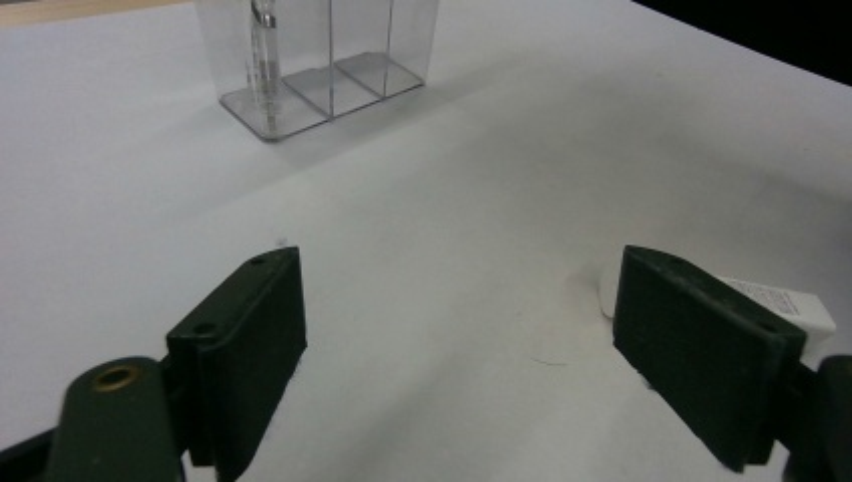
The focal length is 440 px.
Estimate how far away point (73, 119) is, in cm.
23.2
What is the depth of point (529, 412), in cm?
15.6
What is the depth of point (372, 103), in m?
0.280
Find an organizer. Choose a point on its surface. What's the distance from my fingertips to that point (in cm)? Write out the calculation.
Where the fingertips would meet: at (463, 270), depth: about 11.4 cm
Organizer: at (312, 59), depth: about 22.4 cm
Forward = object depth - fingertip depth = 22.4 - 11.4 = 11.0 cm
Right of the fingertips: about -6.8 cm
Down from the fingertips: about -10.1 cm
Distance = sqrt(forward^2 + right^2 + down^2) = sqrt(11.0^2 + (-6.8)^2 + (-10.1)^2) = 16.4 cm
